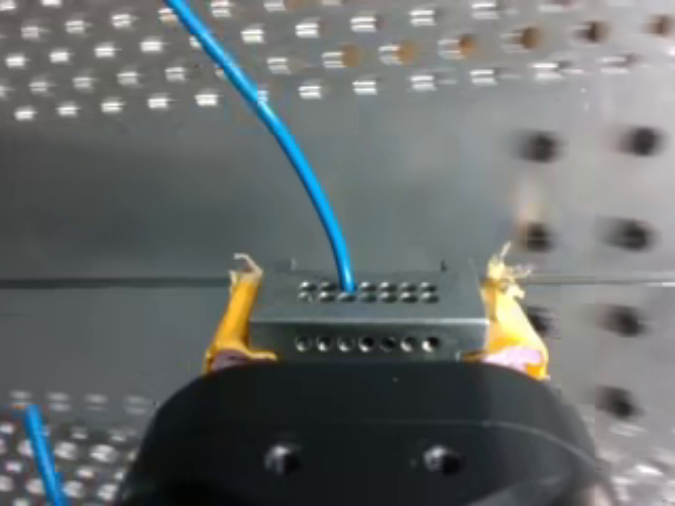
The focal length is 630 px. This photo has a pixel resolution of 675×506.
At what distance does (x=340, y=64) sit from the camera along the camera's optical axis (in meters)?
0.21

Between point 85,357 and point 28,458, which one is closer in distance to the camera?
point 85,357

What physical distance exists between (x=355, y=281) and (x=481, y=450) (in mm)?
53

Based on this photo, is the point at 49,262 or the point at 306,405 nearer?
the point at 306,405

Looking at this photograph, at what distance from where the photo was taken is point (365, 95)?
21.5 cm

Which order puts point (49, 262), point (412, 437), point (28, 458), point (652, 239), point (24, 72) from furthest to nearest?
point (28, 458) > point (49, 262) > point (24, 72) > point (652, 239) > point (412, 437)

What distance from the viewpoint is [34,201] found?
266mm

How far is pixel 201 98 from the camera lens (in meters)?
0.23

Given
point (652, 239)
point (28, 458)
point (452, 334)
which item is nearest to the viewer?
point (452, 334)

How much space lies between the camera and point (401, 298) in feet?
0.38

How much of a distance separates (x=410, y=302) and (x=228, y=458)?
0.05m

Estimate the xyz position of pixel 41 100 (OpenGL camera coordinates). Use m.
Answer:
(-0.115, 0.059, -0.253)

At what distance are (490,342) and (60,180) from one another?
20.7 centimetres

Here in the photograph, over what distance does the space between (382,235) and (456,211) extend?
0.03 metres

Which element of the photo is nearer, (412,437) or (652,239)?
(412,437)

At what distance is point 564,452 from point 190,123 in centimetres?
19.6

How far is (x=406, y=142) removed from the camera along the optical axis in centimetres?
21.6

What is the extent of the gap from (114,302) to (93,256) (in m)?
0.02

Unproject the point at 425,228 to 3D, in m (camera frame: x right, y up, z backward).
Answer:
(0.031, 0.009, -0.221)

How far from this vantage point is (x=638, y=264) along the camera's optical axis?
0.20 m

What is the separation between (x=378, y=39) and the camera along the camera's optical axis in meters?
0.21

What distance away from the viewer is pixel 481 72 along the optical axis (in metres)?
0.20

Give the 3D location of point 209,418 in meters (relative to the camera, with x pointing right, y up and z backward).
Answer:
(-0.016, -0.020, -0.078)
